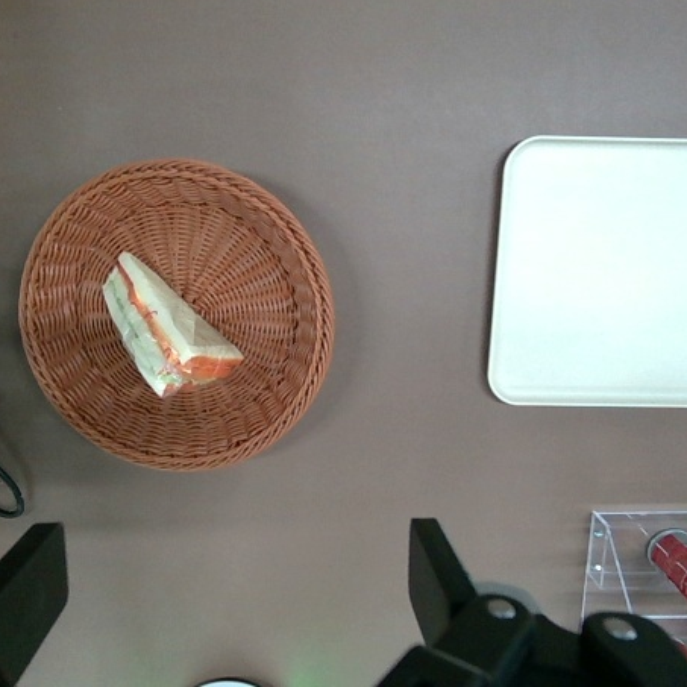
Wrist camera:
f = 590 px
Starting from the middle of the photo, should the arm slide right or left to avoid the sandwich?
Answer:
Right.
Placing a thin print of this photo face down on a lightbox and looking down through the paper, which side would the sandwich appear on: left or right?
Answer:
Right.
